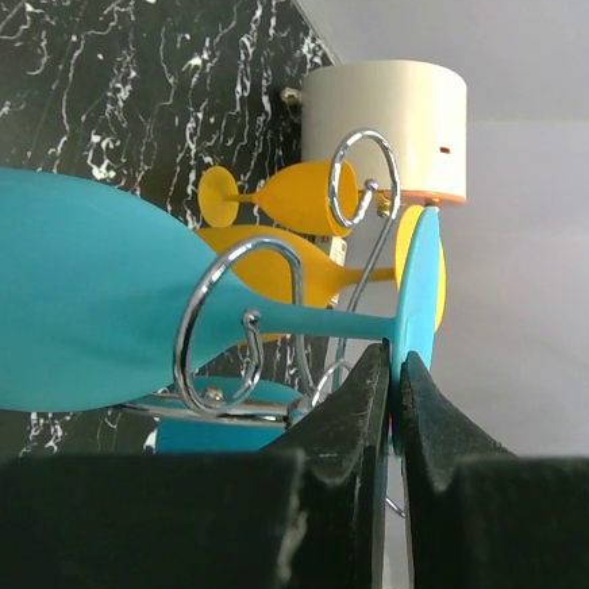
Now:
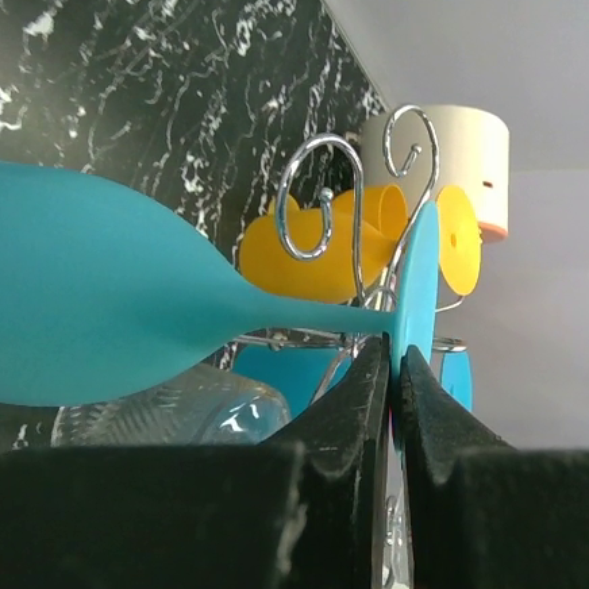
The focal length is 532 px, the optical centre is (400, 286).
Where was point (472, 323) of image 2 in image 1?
hidden
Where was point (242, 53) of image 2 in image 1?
[151, 0]
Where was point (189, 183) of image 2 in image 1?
[97, 168]
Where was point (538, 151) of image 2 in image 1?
[495, 102]
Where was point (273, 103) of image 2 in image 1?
[196, 60]
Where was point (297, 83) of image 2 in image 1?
[224, 33]
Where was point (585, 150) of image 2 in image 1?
[545, 101]
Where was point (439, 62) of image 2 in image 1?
[388, 3]
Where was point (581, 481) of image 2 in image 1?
on the gripper
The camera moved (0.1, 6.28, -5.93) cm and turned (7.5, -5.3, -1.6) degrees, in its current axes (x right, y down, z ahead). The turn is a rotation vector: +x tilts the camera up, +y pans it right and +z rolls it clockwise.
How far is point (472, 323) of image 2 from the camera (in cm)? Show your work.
Match in image 1: hidden, so can't triangulate
Depth by eye ≈ 100.8 cm
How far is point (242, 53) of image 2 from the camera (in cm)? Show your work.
Match in image 1: (151, 0)
Lens distortion: small
Corrected for the turn = (151, 0) rotated by (-7.5, 5.3, 1.6) degrees = (227, 87)
Disparity in y = 87 − 53 = 34 px
Pixels from centre = 87 − 286 = -199 px
Depth = (focal length × move down − pixels from centre × move ahead) / disparity = (532 × 6.28 − (-199) × (-5.93)) / 34 = (3340.96 − 1180.07) / 34 = 2160.89 / 34 = 63.6 cm
